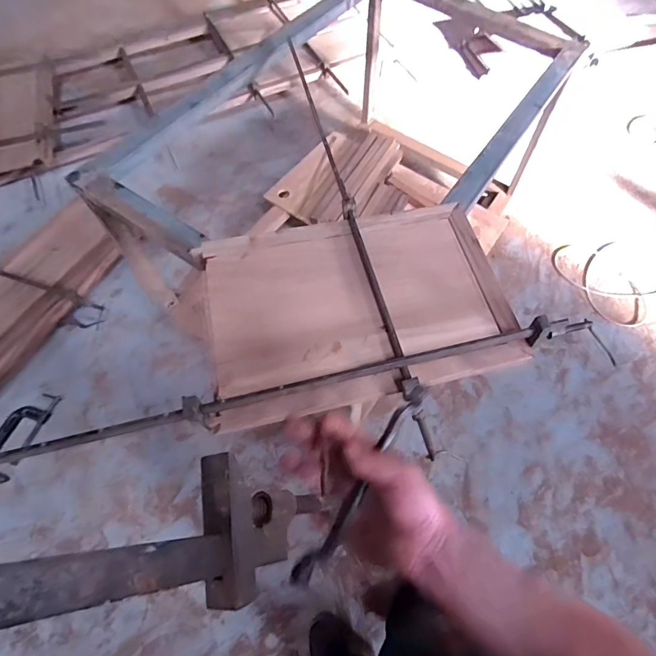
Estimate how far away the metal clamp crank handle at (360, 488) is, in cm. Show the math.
Opposite edges: (423, 386), (298, 584)
True span ≈ 20.7 cm
Span in pixels = √((423 - 298)² + (584 - 386)²) = 234 px
Focal length ≈ 420 px
Depth = focal length × true span / span in pixels = 420 × 20.7 / 234 = 37.2 cm
